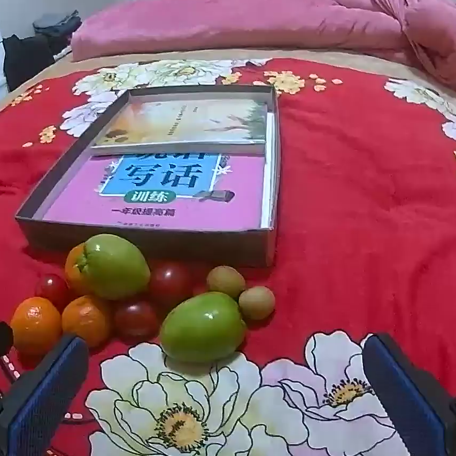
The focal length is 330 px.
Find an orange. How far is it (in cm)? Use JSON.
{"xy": [36, 323], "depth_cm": 19.0}
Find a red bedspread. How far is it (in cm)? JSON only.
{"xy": [412, 231], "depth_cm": 25.1}
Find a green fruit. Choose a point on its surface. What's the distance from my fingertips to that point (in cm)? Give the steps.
Where the fingertips would meet: pixel (229, 330), depth ≈ 12.9 cm
Green fruit: pixel (205, 328), depth ≈ 18.6 cm
Ahead = object depth - fingertip depth = 18.6 - 12.9 = 5.7 cm
Right of the fingertips ≈ -1.4 cm
Down from the fingertips ≈ 1.5 cm
Straight-line distance = sqrt(ahead^2 + right^2 + down^2) = sqrt(5.7^2 + (-1.4)^2 + 1.5^2) = 6.1 cm
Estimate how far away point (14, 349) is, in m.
0.20
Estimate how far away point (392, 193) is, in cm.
29.0
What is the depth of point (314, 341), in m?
0.19
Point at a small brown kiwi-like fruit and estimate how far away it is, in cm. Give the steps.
Location: (255, 301)
Opposite edges: (252, 287), (262, 319)
Size in pixels = sqrt((262 - 252)^2 + (319 - 287)^2) = 34 px
Real size ≈ 2.2 cm
Depth = focal length * real size / size in pixels = 330 * 2.2 / 34 = 21.4 cm
